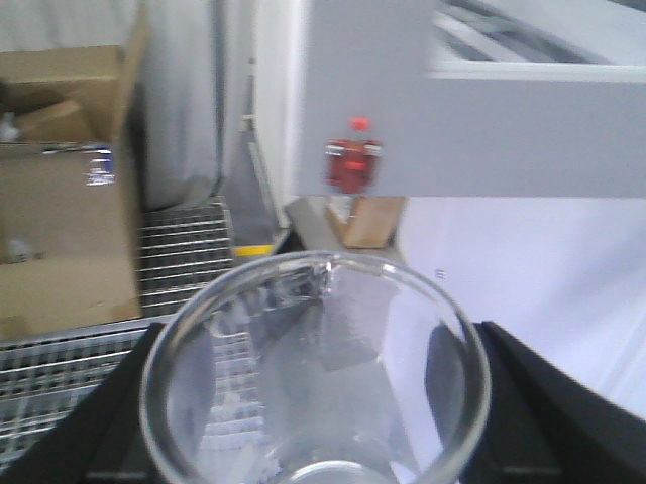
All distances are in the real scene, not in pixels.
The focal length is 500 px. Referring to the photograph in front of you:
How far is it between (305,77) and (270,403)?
0.796 ft

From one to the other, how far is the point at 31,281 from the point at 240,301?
110.6cm

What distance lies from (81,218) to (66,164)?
4.73 inches

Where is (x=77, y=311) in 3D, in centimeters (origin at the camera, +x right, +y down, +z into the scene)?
(-54.5, 19.1, 112.2)

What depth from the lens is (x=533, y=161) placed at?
369 mm

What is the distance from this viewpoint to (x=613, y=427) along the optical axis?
7.1cm

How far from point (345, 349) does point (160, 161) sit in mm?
1517

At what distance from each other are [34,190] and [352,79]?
2.722 ft

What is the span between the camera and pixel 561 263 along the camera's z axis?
2.300 feet

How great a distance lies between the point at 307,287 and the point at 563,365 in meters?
0.701

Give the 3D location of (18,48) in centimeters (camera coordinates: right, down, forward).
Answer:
(-83.0, -48.5, 137.8)

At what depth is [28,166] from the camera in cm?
91.1

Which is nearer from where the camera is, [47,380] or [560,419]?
[560,419]

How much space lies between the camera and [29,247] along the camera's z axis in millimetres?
1001

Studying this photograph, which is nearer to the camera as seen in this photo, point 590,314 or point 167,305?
point 590,314

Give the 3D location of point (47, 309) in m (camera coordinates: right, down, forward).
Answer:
(-0.595, 0.182, 1.095)

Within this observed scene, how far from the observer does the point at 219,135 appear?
5.110 ft

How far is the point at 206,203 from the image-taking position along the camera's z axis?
1.602 m

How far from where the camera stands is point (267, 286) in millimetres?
113

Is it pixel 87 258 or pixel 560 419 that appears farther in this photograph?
pixel 87 258

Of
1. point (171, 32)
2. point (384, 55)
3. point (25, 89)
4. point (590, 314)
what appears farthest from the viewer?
point (171, 32)

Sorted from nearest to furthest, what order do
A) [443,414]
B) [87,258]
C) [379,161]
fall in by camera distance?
[443,414], [379,161], [87,258]

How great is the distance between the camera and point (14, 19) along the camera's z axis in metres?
1.337
